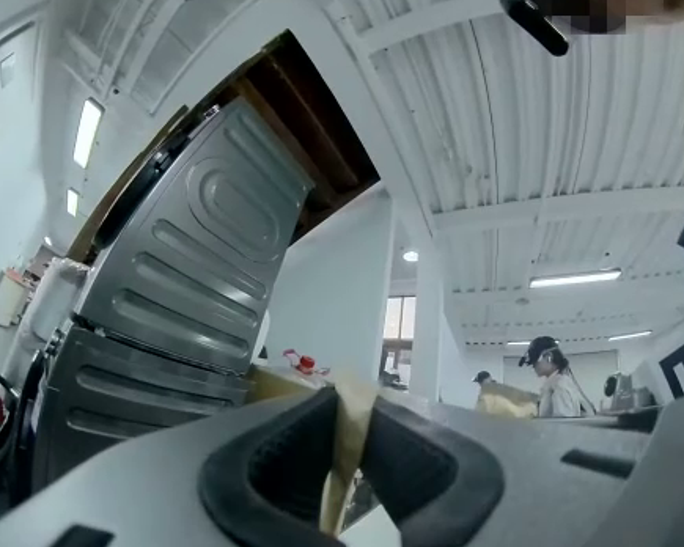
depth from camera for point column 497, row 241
approximately 8.4 feet
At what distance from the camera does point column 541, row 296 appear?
approximately 10.5 feet
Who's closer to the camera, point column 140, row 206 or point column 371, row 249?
point column 140, row 206
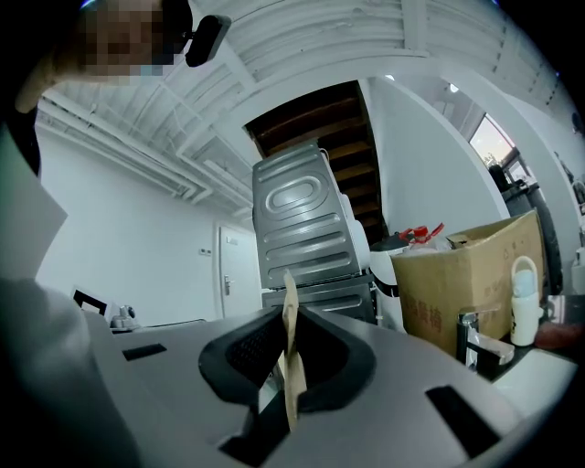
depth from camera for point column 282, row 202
approximately 2.4 feet
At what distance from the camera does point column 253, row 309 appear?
approximately 8.0 feet
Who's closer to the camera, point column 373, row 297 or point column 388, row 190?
point column 373, row 297
